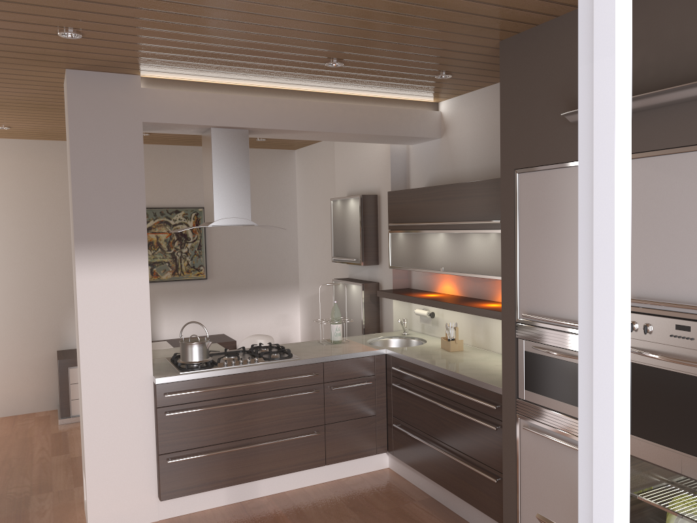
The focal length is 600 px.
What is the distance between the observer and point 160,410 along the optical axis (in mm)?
3619

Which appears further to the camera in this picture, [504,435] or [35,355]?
[35,355]

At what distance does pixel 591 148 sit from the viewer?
54 centimetres

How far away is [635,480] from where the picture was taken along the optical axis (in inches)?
102

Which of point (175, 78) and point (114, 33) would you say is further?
point (175, 78)

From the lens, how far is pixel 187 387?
3687 mm

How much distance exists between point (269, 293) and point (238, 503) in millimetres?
3374

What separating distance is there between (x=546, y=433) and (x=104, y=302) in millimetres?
2528

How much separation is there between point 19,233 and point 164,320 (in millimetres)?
1653

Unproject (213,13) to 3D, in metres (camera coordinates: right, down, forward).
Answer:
(-0.58, -1.05, 2.57)

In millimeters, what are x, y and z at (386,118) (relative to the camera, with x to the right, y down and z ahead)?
(275, -1021, 4322)

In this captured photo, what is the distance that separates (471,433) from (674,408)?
4.49 ft

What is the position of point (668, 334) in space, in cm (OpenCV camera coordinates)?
(121, 27, 229)

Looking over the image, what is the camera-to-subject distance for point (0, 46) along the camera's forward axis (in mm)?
2954

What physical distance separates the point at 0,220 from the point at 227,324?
250 cm

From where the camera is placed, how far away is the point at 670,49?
7.33 feet

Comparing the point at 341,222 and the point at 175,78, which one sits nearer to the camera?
the point at 175,78

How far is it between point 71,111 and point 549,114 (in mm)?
2574

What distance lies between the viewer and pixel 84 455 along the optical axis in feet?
11.5

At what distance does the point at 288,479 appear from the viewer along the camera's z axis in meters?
4.10

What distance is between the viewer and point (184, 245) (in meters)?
6.60

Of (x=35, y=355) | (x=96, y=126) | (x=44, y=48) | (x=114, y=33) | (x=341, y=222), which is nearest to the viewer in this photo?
(x=114, y=33)

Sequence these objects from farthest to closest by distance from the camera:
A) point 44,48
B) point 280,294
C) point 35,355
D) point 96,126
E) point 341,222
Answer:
point 280,294
point 35,355
point 341,222
point 96,126
point 44,48
